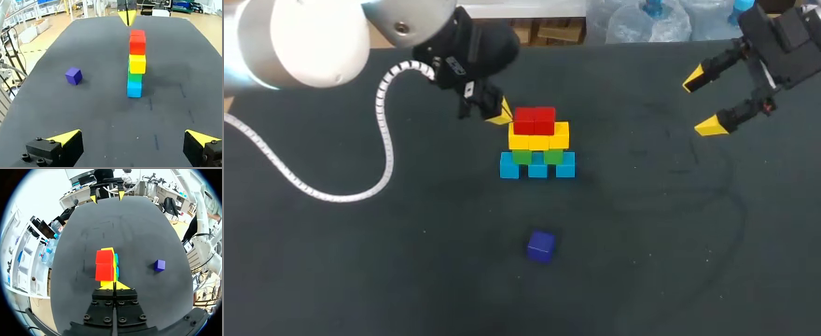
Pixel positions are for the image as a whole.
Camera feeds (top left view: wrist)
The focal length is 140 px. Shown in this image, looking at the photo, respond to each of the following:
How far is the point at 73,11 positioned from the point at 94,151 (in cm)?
455.0

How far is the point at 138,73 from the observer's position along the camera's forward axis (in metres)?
0.285

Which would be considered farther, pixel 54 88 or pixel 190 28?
pixel 190 28

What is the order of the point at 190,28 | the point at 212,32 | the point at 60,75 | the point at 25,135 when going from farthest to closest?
1. the point at 212,32
2. the point at 190,28
3. the point at 60,75
4. the point at 25,135

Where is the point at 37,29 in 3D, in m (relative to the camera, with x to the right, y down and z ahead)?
(-1.813, -1.243, 2.879)

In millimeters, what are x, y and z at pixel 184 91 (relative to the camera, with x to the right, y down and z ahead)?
(173, 20, 303)

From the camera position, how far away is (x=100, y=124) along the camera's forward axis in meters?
0.271

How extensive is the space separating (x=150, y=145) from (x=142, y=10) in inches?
130.28

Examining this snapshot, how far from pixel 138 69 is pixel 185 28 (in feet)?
1.610

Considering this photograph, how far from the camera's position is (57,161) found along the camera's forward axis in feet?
0.219

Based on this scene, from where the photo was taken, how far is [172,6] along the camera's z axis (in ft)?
11.090

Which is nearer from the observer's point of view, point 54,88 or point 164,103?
point 164,103

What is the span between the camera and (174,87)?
12.47 inches

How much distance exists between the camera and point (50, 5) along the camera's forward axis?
3.988 m

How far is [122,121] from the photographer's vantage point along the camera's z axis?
27.1 centimetres

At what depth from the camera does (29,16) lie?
426.8 cm

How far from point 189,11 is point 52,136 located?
4.458m
